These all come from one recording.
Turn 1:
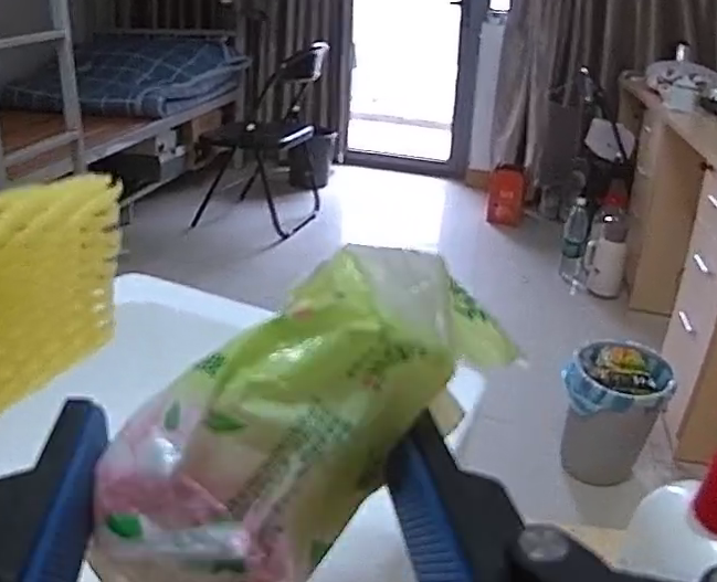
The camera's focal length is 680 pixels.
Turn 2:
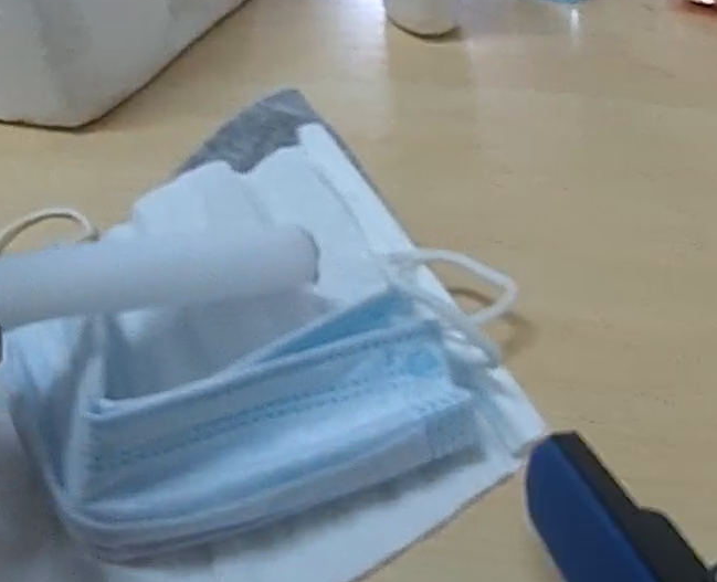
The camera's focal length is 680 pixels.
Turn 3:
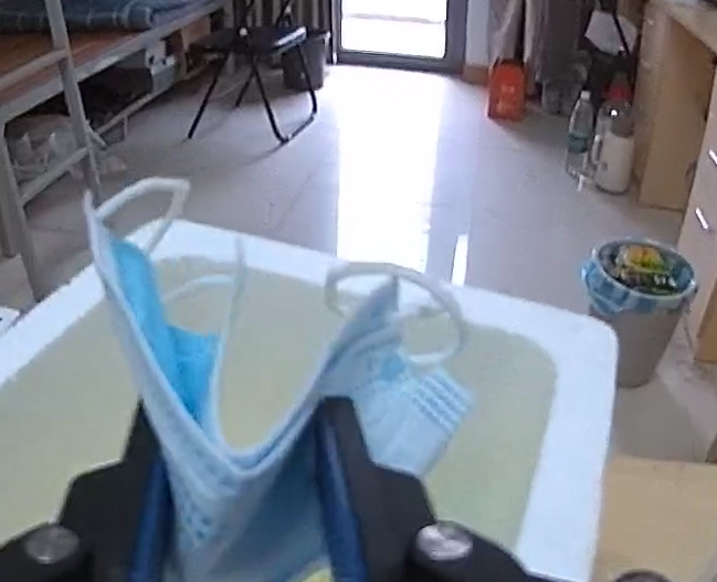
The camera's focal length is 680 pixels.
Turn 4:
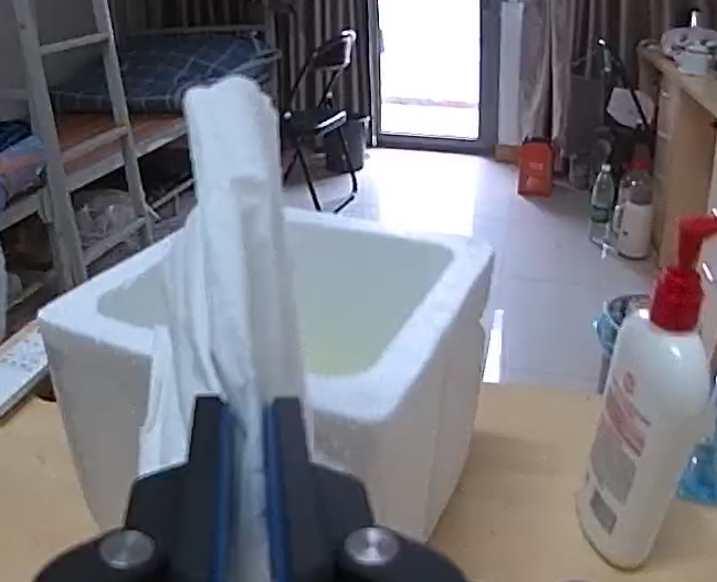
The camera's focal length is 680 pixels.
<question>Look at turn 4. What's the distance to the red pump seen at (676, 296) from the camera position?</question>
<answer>1.0 feet from the camera.</answer>
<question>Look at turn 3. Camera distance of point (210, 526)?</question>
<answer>That's 0.3 feet.</answer>
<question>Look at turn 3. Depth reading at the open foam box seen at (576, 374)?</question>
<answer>It's roughly 0.6 feet from the lens.</answer>
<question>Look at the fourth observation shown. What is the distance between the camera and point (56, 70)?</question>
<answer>Around 10.0 feet.</answer>
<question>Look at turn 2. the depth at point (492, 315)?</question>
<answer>That's 0.6 feet.</answer>
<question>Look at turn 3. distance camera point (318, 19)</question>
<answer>Roughly 10.7 feet from the viewpoint.</answer>
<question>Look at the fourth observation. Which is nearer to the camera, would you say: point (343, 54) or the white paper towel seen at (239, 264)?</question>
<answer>the white paper towel seen at (239, 264)</answer>
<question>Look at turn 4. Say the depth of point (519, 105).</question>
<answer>It's about 11.3 feet away.</answer>
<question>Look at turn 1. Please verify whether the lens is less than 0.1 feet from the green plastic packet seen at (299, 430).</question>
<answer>No.</answer>
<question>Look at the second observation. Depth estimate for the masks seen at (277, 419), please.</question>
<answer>It's roughly 0.5 feet from the lens.</answer>
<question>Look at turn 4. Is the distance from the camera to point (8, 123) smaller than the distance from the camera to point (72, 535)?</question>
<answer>No.</answer>
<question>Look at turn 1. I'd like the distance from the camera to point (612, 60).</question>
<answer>Somewhere near 9.9 feet.</answer>
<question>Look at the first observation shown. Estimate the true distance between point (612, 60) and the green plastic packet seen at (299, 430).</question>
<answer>They're about 11.1 feet apart.</answer>
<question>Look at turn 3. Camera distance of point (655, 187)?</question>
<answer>The depth is 7.4 feet.</answer>
